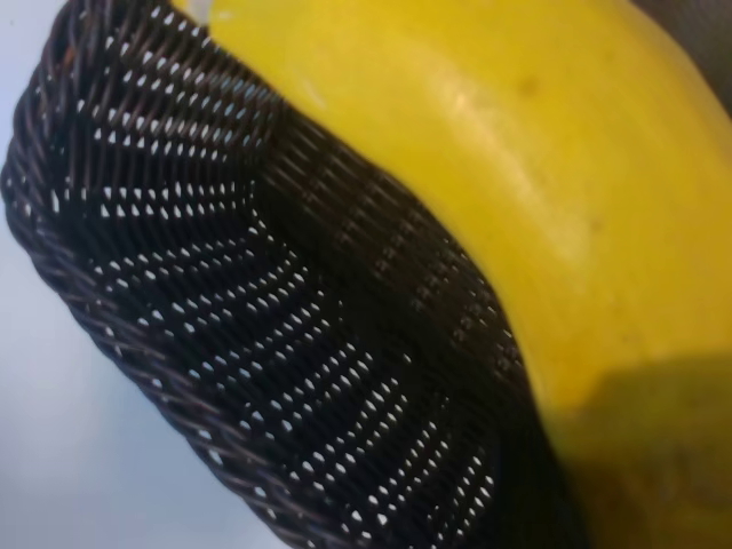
Input: How far into the scene is pixel (350, 532), counting from the camera?
a) 178 millimetres b) 331 millimetres
Output: a
Input: How far into the scene is pixel (166, 523), counting from the camera?
a) 106 millimetres b) 489 millimetres c) 294 millimetres d) 177 millimetres
Output: c
Input: How far into the scene is pixel (386, 528), counting from the camera?
a) 316 millimetres b) 111 millimetres c) 188 millimetres
Output: c
Input: How far into the scene is pixel (42, 227), counting from the camera?
a) 200 millimetres b) 394 millimetres
Output: a
Input: How far into the scene is pixel (454, 350), counting from the camera?
a) 532 millimetres b) 117 millimetres c) 250 millimetres d) 1135 millimetres
Output: c
Input: How far into the scene is pixel (351, 170), counting from the camera?
a) 543 millimetres b) 264 millimetres
Output: b
Input: i need the depth for pixel (440, 366)
a) 855 millimetres b) 251 millimetres c) 464 millimetres
Output: b
